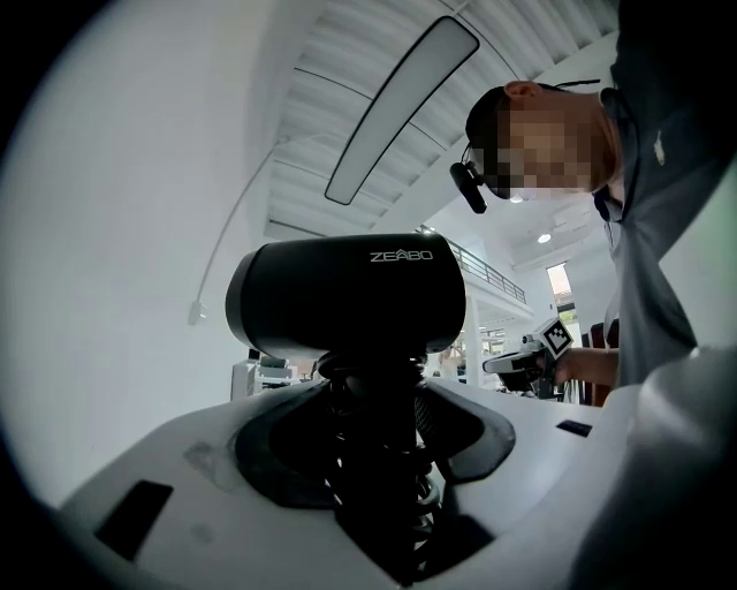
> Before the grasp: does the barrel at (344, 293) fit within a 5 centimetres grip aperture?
No.
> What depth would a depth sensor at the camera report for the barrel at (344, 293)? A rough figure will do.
9 centimetres.
